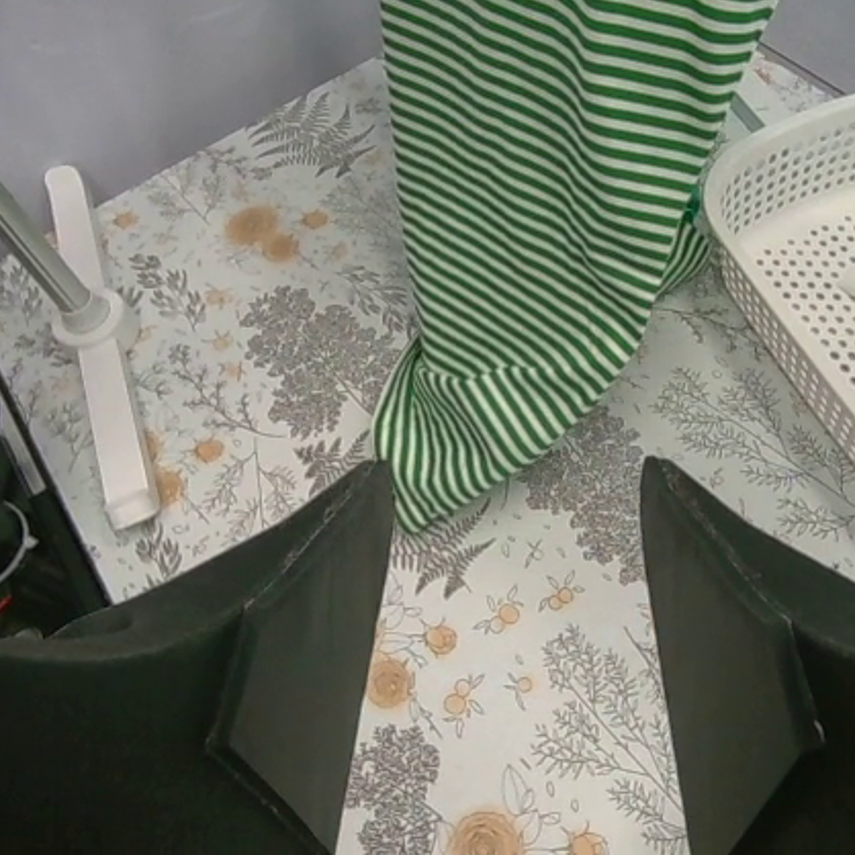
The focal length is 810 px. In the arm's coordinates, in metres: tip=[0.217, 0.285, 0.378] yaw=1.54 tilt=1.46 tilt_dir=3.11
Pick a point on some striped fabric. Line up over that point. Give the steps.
Striped fabric: at (573, 35)
Where the gripper would land: (573, 766)
Gap right in the picture ≈ 0.018 m
Gap up in the picture ≈ 0.261 m
Picture right, in the arm's axes = (cos(yaw), sin(yaw)) = (cos(1.54), sin(1.54)) = (0.031, 1.000)
Picture up, in the arm's axes = (-sin(yaw), cos(yaw)) = (-1.000, 0.031)
Move = gap right × picture right + gap up × picture up = 0.018 × (0.031, 1.000) + 0.261 × (-1.000, 0.031) = (-0.260, 0.026) m
New position = tip + move = (0.217, 0.285) + (-0.260, 0.026) = (-0.043, 0.311) m
Distance to move = √((-0.260)² + 0.026²) = 0.261 m
Lined up before the move (within 0.02 m)? 0.261 ≥ 0.02, so no
